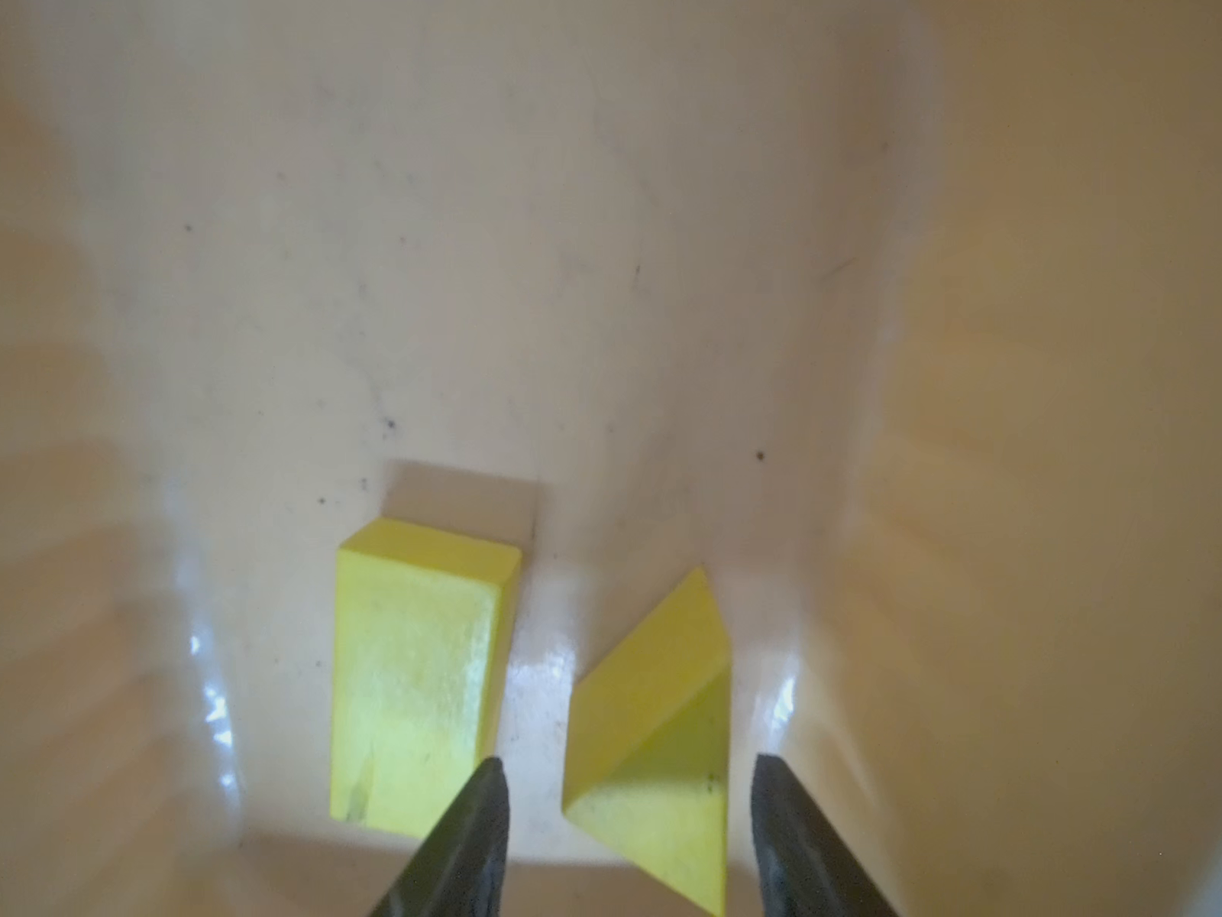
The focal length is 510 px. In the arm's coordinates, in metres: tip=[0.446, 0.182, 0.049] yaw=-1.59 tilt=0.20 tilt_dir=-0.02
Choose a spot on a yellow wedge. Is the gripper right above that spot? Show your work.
Yellow wedge: pixel (657, 716)
Where the gripper would land: (633, 778)
Error right in the image ≈ 0.004 m
Error up in the image ≈ 0.018 m
Image right, in the arm's axes = (cos(yaw), sin(yaw)) = (cos(-1.59), sin(-1.59)) = (-0.019, -1.000)
Image up, in the arm's axes = (-sin(yaw), cos(yaw)) = (1.000, -0.019)
Move = error right * image right + error up * image up = 0.004 * (-0.019, -1.000) + 0.018 * (1.000, -0.019) = (0.018, -0.004) m
Goal = tip + move = (0.446, 0.182) + (0.018, -0.004) = (0.464, 0.178) m
Distance to move = sqrt(0.018^2 + (-0.004)^2) = 0.018 m
Lined up (within 0.02 m)? 0.018 < 0.02, so yes
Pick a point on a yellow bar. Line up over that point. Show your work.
Yellow bar: pixel (408, 674)
Where the gripper would land: (633, 778)
Error right in the image ≈ -0.042 m
Error up in the image ≈ 0.017 m
Image right, in the arm's axes = (cos(yaw), sin(yaw)) = (cos(-1.59), sin(-1.59)) = (-0.019, -1.000)
Image up, in the arm's axes = (-sin(yaw), cos(yaw)) = (1.000, -0.019)
Move = error right * image right + error up * image up = -0.042 * (-0.019, -1.000) + 0.017 * (1.000, -0.019) = (0.018, 0.042) m
Goal = tip + move = (0.446, 0.182) + (0.018, 0.042) = (0.464, 0.224) m
Distance to move = sqrt(0.018^2 + 0.042^2) = 0.046 m
Lined up before moving (within 0.02 m)? 0.046 >= 0.02, so no
